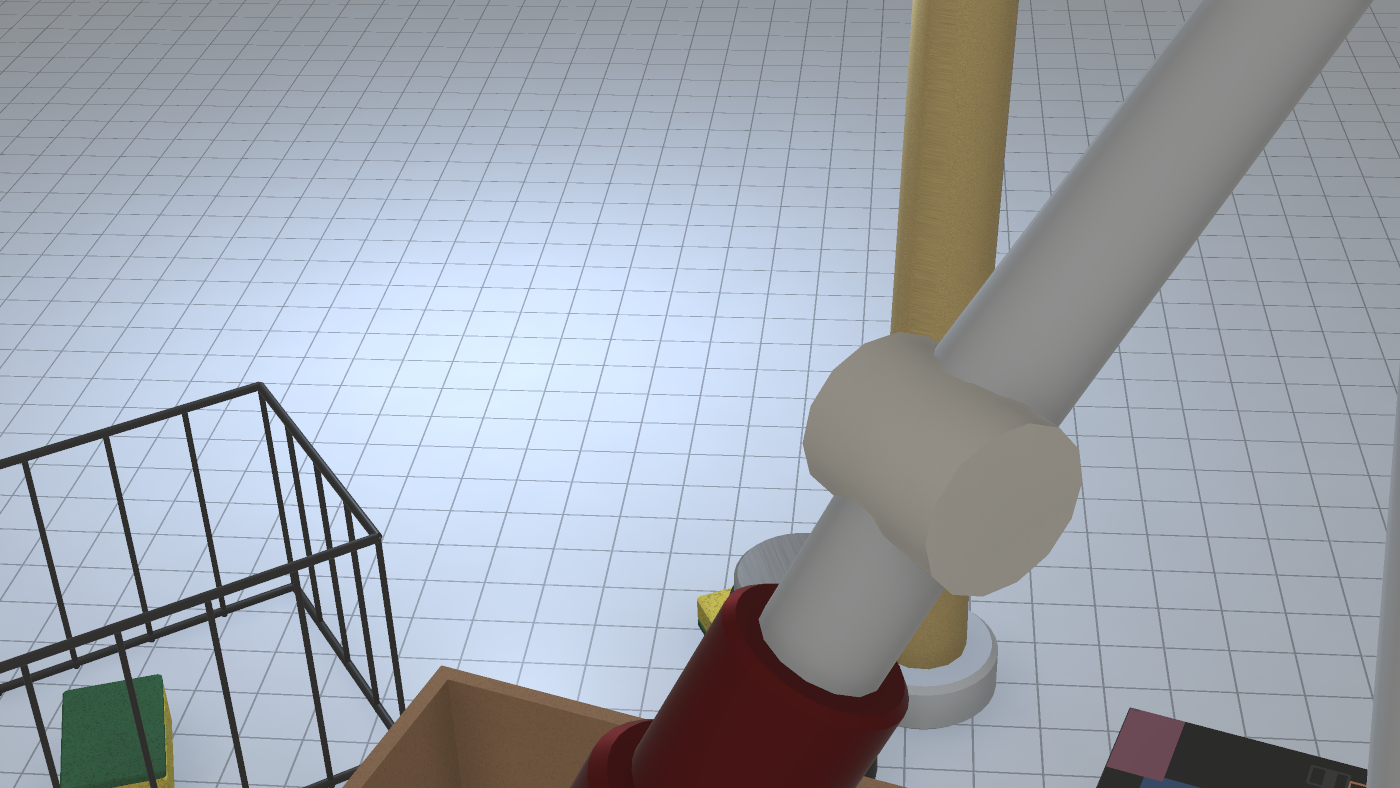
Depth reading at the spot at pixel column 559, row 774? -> 1116 mm
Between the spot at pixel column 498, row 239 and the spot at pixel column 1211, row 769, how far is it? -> 930 mm
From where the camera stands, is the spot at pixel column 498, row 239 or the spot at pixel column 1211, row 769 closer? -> the spot at pixel column 1211, row 769
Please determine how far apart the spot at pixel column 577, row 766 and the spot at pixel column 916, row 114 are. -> 405 mm
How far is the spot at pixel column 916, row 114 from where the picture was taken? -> 1089 mm
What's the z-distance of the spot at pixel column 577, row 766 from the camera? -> 1107 mm
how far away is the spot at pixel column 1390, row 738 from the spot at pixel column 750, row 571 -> 384 mm
